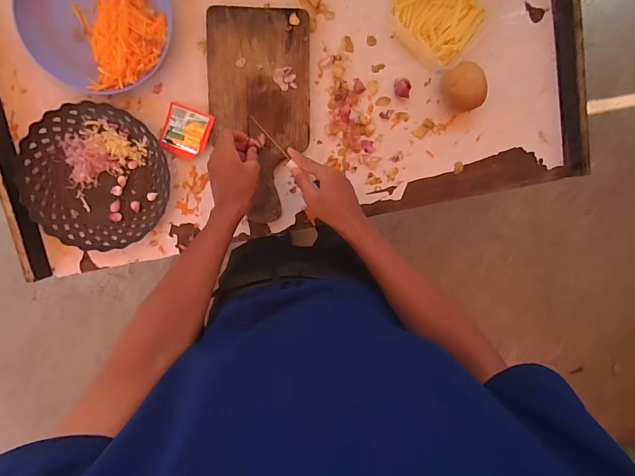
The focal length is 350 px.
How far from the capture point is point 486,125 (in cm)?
63.9

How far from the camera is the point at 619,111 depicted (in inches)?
57.11

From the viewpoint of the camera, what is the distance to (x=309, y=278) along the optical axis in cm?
43.9

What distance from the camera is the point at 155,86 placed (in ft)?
1.910

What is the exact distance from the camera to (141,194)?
23.62 inches

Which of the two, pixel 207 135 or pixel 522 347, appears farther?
pixel 522 347

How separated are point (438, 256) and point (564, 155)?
0.887 m

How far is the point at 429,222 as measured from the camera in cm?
143.9

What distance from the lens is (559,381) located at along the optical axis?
0.286 meters

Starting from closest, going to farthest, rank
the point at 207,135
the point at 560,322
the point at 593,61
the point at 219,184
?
1. the point at 219,184
2. the point at 207,135
3. the point at 593,61
4. the point at 560,322

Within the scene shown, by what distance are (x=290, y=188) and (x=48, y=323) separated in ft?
4.367

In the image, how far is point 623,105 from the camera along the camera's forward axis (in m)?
1.428

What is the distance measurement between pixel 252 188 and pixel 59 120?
0.343 metres

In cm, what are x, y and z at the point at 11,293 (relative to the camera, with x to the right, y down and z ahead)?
(-118.5, 21.6, 136.3)

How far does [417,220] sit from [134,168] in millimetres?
1105

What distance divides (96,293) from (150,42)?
3.789 feet

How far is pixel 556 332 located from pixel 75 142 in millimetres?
1981

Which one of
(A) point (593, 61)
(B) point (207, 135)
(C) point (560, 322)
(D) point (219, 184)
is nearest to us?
(D) point (219, 184)

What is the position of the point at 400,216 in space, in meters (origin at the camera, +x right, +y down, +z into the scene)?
(0.338, -0.087, 1.424)

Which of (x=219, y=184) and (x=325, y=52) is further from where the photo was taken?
(x=325, y=52)

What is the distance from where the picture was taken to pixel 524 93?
63.7 centimetres

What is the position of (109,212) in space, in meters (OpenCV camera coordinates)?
(-0.353, -0.044, 0.598)

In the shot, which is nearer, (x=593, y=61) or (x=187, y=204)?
(x=187, y=204)
